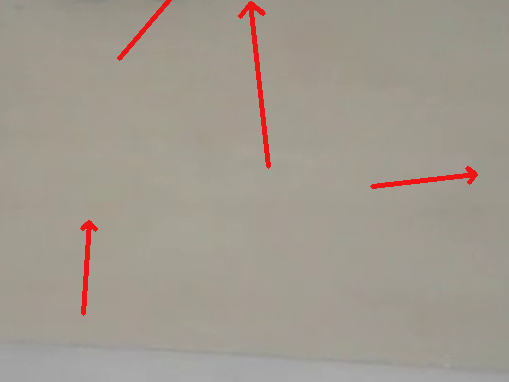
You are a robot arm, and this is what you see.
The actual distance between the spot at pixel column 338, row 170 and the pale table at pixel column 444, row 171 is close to 5.0 cm.
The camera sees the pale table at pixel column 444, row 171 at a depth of 48.1 cm.
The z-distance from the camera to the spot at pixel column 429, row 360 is 67.8 cm.
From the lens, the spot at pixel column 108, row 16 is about 39.2 cm away.
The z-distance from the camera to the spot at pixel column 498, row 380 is 67.3 cm.
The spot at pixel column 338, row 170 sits 48.5 cm from the camera.
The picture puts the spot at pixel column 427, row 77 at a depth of 42.0 cm.
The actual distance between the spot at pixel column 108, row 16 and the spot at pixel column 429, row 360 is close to 38.6 cm.
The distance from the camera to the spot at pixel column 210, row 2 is 38.4 cm.
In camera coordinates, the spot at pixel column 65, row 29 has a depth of 40.0 cm.
